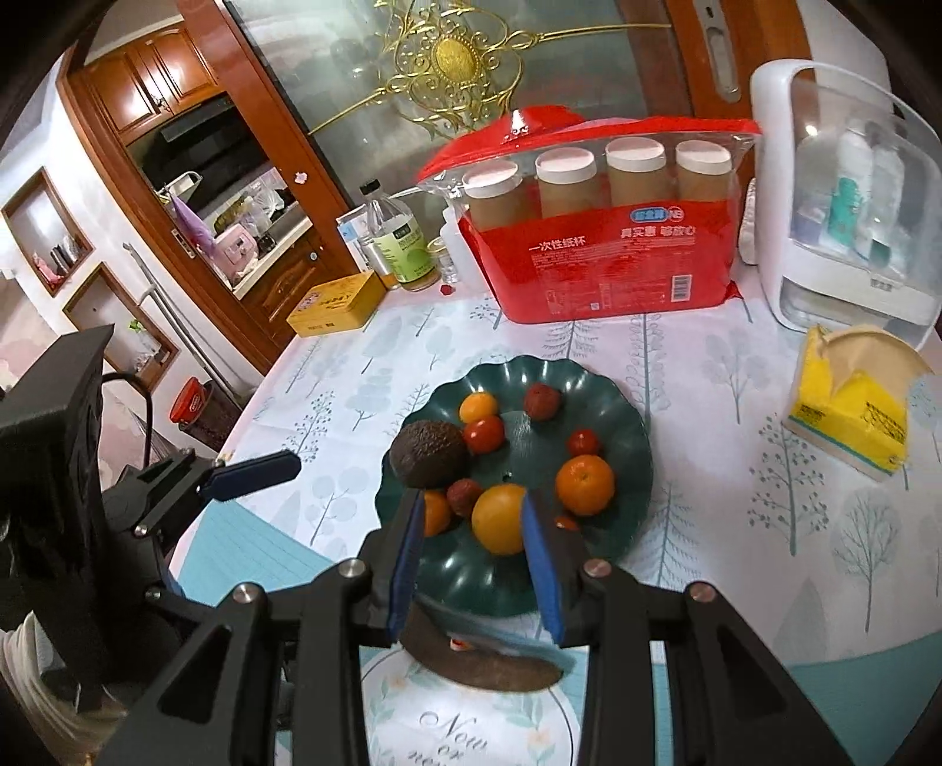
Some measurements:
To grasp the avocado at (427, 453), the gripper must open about 6.8 cm.
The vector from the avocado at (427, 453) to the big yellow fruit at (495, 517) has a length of 8.1 cm.
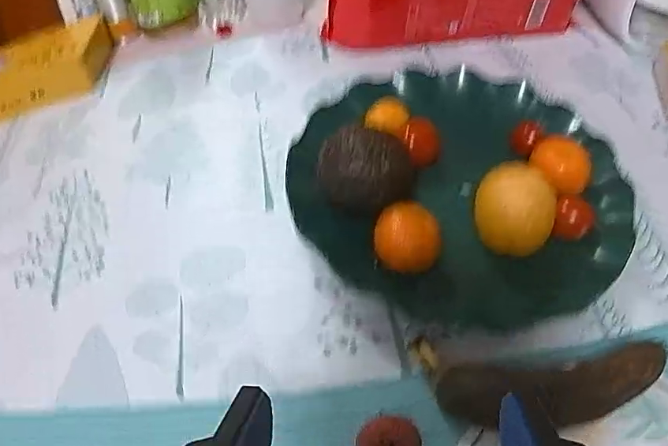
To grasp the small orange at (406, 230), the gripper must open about 3.8 cm.
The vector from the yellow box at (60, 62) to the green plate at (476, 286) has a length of 44.4 cm.
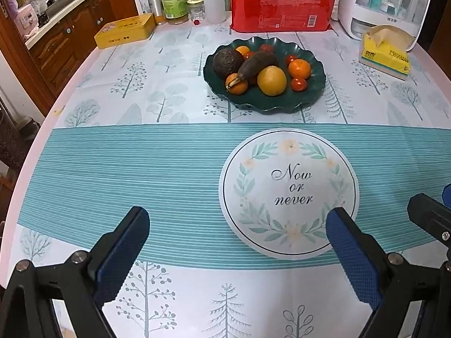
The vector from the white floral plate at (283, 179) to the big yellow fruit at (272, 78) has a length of 17.6 cm.
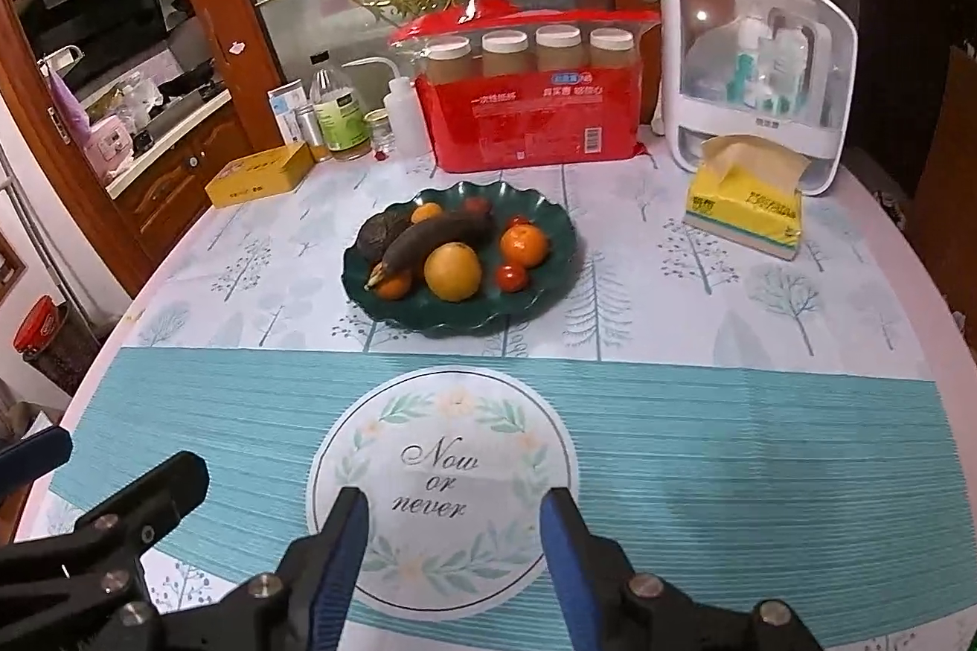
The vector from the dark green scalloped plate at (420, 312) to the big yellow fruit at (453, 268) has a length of 5.3 cm.
